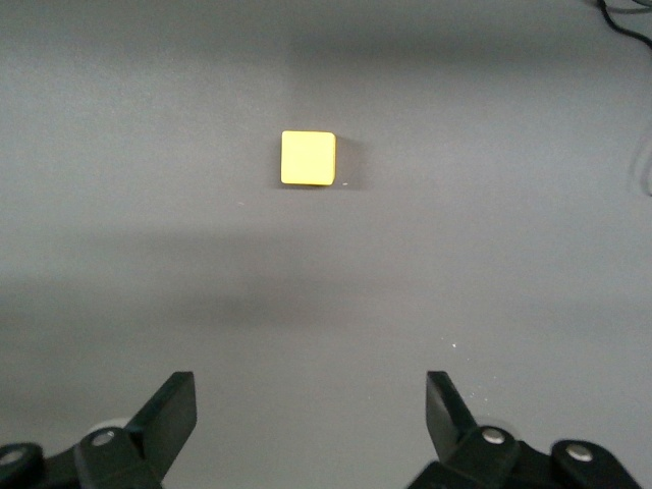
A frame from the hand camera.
Looking through the camera, the surface at (281, 208) is about 44.3 centimetres away.
The surface at (268, 355) has a depth from the camera of 48.7 centimetres.
The distance from the camera to the surface at (117, 191) comes out to 44.7 centimetres.
The distance separating the surface at (117, 191) and the surface at (365, 25) is roughly 32.4 centimetres.
The range from the camera to the surface at (205, 171) is 43.7 centimetres.
